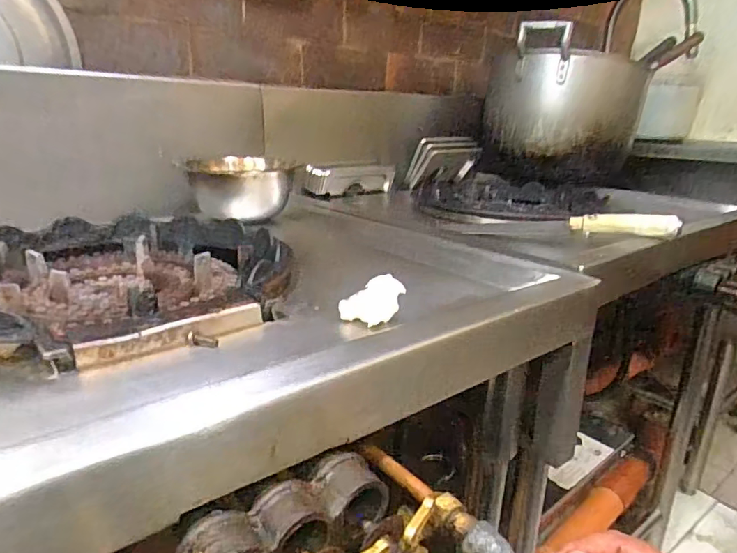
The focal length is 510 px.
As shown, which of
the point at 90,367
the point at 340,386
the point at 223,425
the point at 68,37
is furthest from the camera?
the point at 68,37

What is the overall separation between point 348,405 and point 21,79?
660 mm

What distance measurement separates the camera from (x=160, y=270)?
1.739 feet

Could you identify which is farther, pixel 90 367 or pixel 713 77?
pixel 713 77

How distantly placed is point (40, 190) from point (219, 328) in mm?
535

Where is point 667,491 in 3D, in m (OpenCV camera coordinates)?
(0.631, 0.453, 1.056)

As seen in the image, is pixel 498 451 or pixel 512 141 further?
pixel 512 141

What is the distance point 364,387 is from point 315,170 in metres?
0.70

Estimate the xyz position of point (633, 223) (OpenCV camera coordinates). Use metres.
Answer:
(0.313, -0.062, 0.599)

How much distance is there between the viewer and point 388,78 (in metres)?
1.11

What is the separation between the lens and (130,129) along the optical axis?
76.5cm

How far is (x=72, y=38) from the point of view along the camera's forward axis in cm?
72.6

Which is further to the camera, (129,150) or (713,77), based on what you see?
(713,77)

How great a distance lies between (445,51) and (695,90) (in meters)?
0.86

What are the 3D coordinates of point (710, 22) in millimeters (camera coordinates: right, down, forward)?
(1132, -840, 1694)

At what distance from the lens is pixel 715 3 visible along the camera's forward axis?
1697mm

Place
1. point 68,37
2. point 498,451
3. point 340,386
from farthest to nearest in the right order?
point 68,37
point 498,451
point 340,386

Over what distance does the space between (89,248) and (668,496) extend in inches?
46.40

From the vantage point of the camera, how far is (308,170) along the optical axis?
0.94 metres

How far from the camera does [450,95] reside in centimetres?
124.3

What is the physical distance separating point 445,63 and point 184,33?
0.61 meters

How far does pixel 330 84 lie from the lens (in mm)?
1047

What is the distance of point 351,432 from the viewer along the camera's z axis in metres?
0.29
